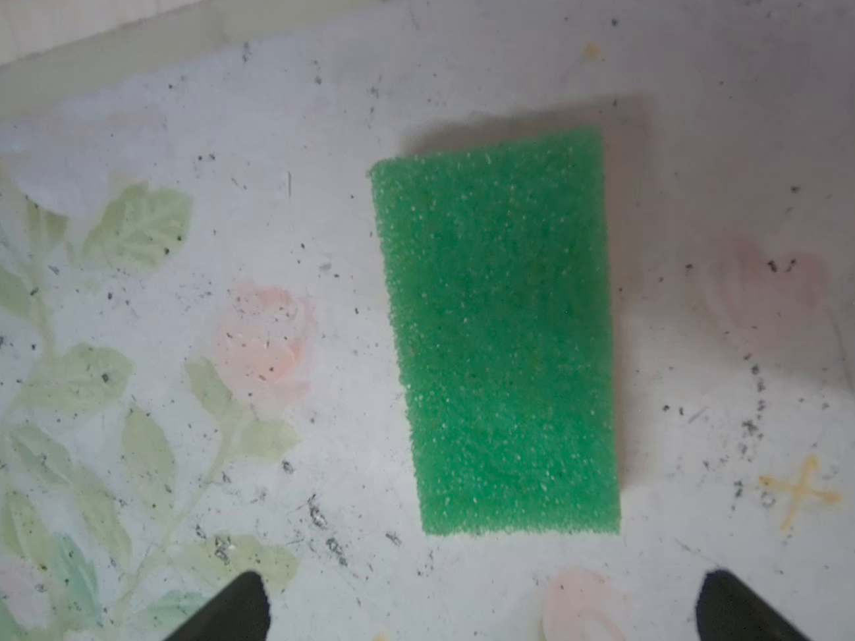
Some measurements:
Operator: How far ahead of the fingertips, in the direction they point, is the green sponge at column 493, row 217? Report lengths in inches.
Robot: approximately 2.7 in
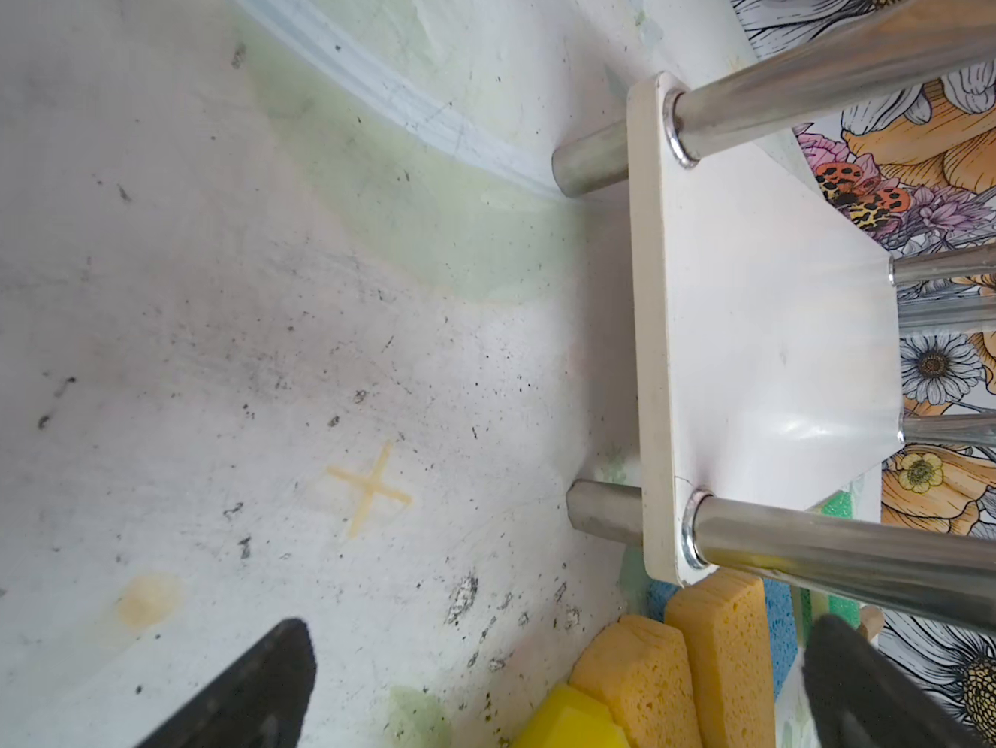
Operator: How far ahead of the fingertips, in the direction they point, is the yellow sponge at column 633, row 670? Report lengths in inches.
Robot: approximately 3.4 in
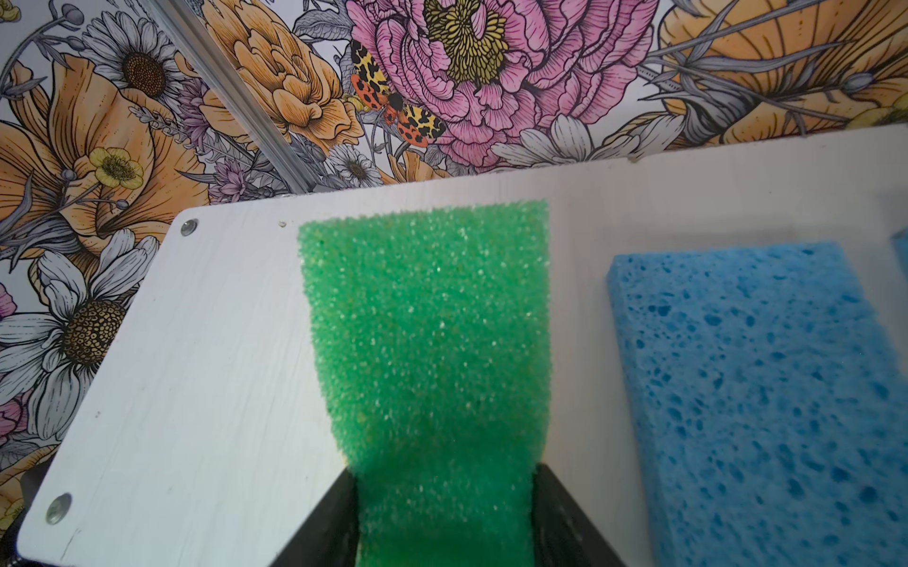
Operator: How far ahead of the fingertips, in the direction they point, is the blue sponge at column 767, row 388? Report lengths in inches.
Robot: approximately 0.7 in
